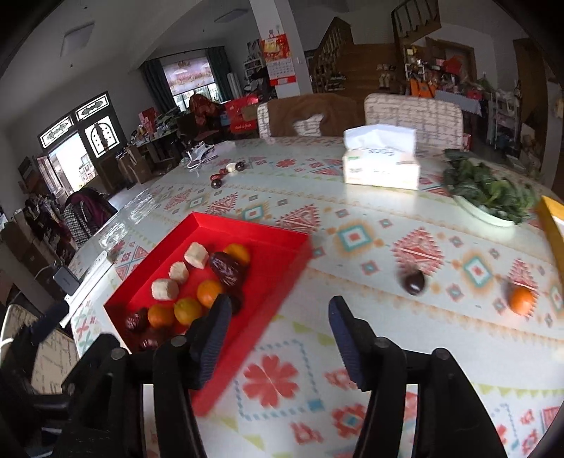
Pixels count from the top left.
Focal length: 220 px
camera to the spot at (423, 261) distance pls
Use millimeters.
222 mm
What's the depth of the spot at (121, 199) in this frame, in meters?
3.277 m
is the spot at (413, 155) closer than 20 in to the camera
yes
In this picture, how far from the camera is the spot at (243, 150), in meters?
0.701 m
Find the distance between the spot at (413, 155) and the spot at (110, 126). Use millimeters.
5525 mm
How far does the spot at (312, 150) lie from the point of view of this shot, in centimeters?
54.8 cm
